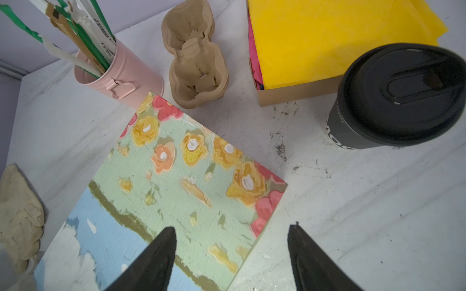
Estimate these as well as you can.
Suppose a check flags an error unless the pink cup at [131, 75] sits right of the gripper from the camera's view. Would the check pass? -> No.
Sweeping your eyes right to left across the picture, which one do you see second, the pink cup at [131, 75] or the coffee cup at [353, 131]? -> The pink cup.
